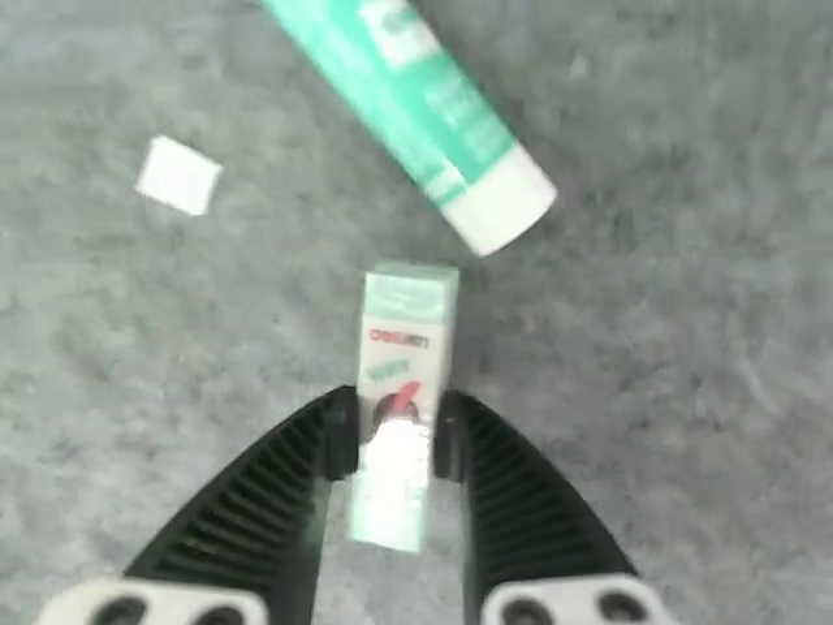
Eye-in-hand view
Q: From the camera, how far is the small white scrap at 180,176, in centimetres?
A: Somewhere near 13.2 centimetres.
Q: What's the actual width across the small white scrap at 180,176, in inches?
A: roughly 0.7 inches
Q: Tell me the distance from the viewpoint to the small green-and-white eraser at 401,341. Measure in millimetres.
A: 121 millimetres, roughly.
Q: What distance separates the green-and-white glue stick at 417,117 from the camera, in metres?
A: I'd say 0.113 metres.
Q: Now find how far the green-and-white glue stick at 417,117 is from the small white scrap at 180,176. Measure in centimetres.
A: Just about 5.7 centimetres.
